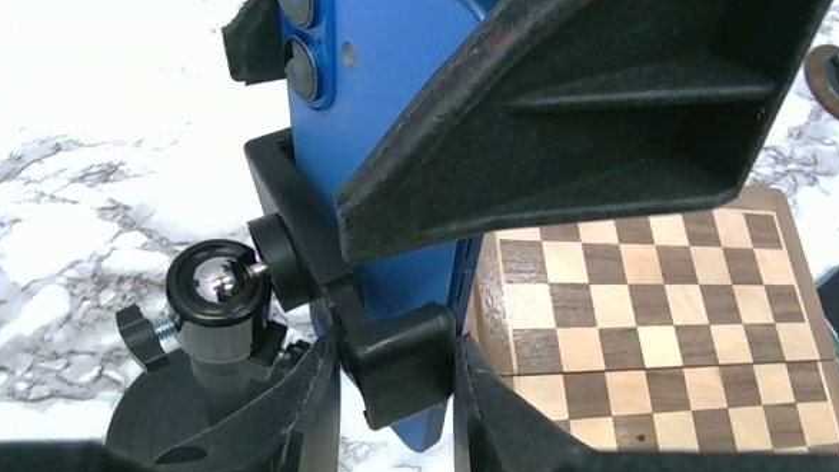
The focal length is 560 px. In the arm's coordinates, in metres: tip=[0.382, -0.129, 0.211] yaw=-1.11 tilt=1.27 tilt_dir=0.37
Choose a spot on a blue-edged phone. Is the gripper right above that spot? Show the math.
Blue-edged phone: pixel (375, 15)
Spot straight below the gripper: (401, 350)
Offset right in the picture ≈ -0.022 m
Offset up in the picture ≈ 0.048 m
Picture right, in the arm's axes = (cos(yaw), sin(yaw)) = (cos(-1.11), sin(-1.11)) = (0.445, -0.896)
Picture up, in the arm's axes = (-sin(yaw), cos(yaw)) = (0.896, 0.445)
Move = offset right × picture right + offset up × picture up = -0.022 × (0.445, -0.896) + 0.048 × (0.896, 0.445) = (0.033, 0.041) m
New position = tip + move = (0.382, -0.129) + (0.033, 0.041) = (0.415, -0.088) m
Length of the move = √(0.033² + 0.041²) = 0.053 m
Lined up (within 0.02 m)? 0.053 ≥ 0.02, so no
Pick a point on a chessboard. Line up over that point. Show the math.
Chessboard: pixel (673, 333)
Spot straight below the gripper: (401, 350)
Offset right in the picture ≈ 0.231 m
Offset up in the picture ≈ 0.070 m
Picture right, in the arm's axes = (cos(yaw), sin(yaw)) = (cos(-1.11), sin(-1.11)) = (0.445, -0.896)
Picture up, in the arm's axes = (-sin(yaw), cos(yaw)) = (0.896, 0.445)
Move = offset right × picture right + offset up × picture up = 0.231 × (0.445, -0.896) + 0.070 × (0.896, 0.445) = (0.166, -0.176) m
New position = tip + move = (0.382, -0.129) + (0.166, -0.176) = (0.548, -0.305) m
Length of the move = √(0.166² + (-0.176)²) = 0.242 m
Lined up already (within 0.02 m)? 0.242 ≥ 0.02, so no
